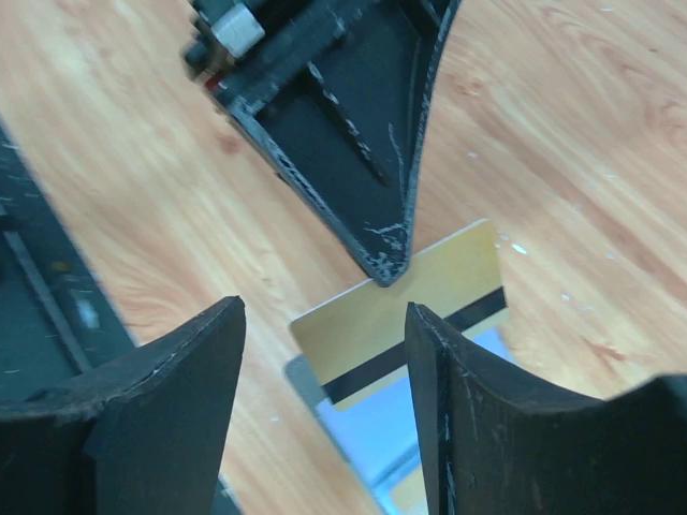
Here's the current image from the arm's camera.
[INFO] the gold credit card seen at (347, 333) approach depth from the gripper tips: 0.6 centimeters
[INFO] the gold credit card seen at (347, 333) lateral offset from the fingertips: right: 0.8 centimeters
